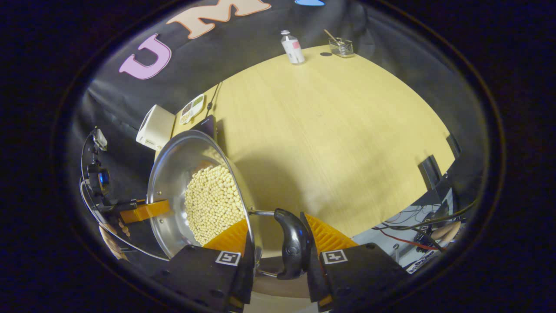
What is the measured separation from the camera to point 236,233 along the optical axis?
3.95 inches

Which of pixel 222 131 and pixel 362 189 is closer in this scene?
pixel 362 189

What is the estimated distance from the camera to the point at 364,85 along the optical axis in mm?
310

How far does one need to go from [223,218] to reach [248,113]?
0.34m

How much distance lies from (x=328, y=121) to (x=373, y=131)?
0.381ft

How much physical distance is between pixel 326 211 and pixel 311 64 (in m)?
0.56

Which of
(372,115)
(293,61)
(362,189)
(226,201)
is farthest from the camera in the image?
(293,61)

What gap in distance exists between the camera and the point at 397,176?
0.21m

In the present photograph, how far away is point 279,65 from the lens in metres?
0.47

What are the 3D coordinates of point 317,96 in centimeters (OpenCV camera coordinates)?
(11.0, -20.2, 34.6)

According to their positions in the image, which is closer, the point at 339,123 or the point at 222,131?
the point at 339,123

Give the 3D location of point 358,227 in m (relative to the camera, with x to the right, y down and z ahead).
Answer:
(0.159, 0.151, 0.213)

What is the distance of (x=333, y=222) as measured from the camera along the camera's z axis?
0.23 metres

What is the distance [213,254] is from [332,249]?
0.258ft

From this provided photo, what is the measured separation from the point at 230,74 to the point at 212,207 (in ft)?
2.19

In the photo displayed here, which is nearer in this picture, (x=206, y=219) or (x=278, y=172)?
(x=206, y=219)

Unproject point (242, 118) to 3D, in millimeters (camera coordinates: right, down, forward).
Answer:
(-112, -144, 404)

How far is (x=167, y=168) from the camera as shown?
0.22 meters

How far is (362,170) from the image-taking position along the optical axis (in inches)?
9.77

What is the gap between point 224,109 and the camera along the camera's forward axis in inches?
17.92

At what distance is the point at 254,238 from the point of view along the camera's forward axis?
0.10 metres

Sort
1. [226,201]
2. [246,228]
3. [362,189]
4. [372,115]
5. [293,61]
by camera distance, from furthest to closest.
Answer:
1. [293,61]
2. [372,115]
3. [362,189]
4. [226,201]
5. [246,228]

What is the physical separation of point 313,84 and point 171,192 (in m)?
0.51
